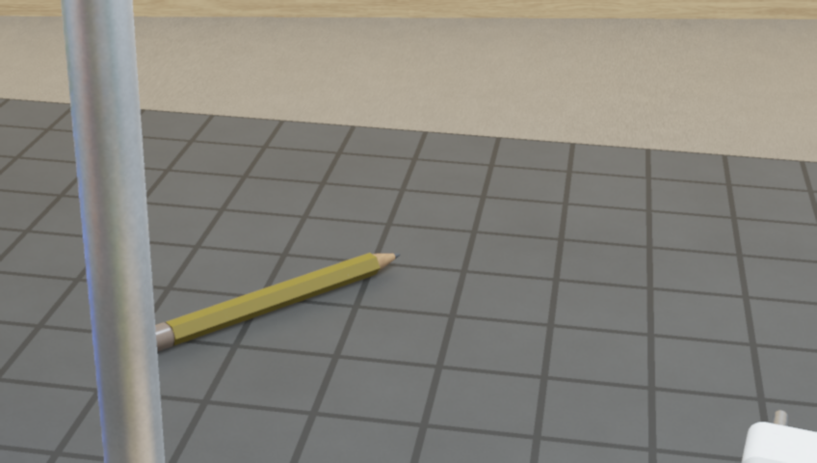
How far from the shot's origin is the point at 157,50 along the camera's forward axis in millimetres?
2691

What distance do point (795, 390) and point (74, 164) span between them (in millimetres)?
328

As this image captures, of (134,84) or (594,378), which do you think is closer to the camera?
(134,84)

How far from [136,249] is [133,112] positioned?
0.095 feet

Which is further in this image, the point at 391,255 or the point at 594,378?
the point at 391,255

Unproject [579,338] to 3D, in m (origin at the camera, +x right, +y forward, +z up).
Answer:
(0.060, 0.464, -0.037)

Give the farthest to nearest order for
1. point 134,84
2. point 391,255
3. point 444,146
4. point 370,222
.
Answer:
point 444,146, point 370,222, point 391,255, point 134,84

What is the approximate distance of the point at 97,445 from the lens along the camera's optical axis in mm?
400

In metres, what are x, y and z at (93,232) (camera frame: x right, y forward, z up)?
(-0.063, 0.265, 0.000)

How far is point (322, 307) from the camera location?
48.0 centimetres

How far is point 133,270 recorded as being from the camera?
26.9 cm

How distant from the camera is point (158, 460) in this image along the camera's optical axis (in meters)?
0.292

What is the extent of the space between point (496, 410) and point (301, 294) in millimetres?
94

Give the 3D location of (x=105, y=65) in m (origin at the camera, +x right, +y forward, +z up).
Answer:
(-0.057, 0.249, 0.031)

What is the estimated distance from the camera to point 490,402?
0.426 meters

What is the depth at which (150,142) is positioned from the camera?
618mm

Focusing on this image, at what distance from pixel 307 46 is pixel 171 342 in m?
2.329

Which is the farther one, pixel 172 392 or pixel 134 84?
pixel 172 392

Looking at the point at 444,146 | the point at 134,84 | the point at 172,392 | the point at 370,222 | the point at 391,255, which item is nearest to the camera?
the point at 134,84

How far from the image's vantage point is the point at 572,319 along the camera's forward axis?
475 mm

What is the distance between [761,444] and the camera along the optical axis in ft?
1.242

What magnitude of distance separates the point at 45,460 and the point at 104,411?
11.9 centimetres

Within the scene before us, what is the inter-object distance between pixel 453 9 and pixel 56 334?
2542 millimetres
